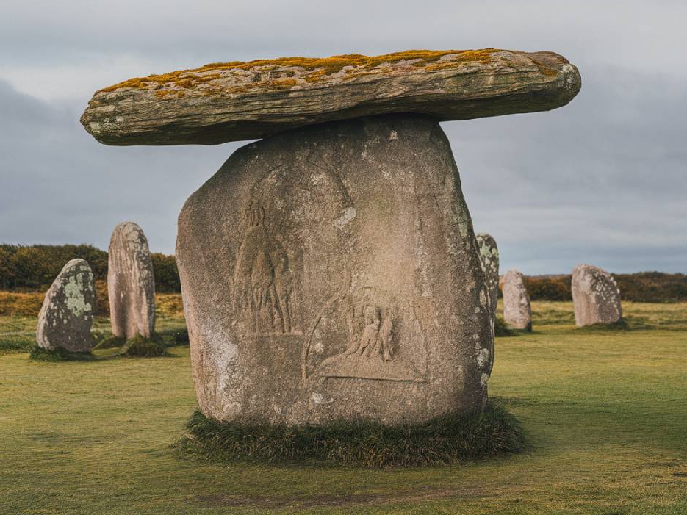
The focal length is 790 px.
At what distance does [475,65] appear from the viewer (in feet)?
28.0

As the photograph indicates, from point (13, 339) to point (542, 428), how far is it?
1706cm

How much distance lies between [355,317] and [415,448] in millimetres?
1586

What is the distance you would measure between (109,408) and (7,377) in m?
4.56

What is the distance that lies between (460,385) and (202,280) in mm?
3253

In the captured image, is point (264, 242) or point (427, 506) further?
point (264, 242)

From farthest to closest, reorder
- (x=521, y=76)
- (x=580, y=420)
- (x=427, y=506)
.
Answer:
(x=580, y=420) > (x=521, y=76) > (x=427, y=506)

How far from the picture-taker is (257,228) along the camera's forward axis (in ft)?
30.5

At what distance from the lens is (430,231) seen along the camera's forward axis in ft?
29.4

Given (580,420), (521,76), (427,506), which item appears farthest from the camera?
(580,420)

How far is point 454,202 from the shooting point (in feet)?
29.6

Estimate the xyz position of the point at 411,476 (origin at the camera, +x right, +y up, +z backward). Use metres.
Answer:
(0.70, -2.25, -8.19)

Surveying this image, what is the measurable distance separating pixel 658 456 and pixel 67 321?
566 inches

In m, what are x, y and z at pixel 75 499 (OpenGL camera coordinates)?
(-2.56, -2.31, -7.58)

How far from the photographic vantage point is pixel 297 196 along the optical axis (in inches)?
363

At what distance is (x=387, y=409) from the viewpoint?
356 inches

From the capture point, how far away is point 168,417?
39.5 ft

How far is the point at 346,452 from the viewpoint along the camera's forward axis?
346 inches

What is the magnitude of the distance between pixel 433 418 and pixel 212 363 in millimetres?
2673

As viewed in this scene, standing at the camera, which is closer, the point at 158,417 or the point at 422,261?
the point at 422,261

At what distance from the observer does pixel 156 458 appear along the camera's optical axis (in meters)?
9.24

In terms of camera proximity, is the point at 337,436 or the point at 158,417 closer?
the point at 337,436

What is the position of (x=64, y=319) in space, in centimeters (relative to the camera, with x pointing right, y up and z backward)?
(-667, -147, -1894)
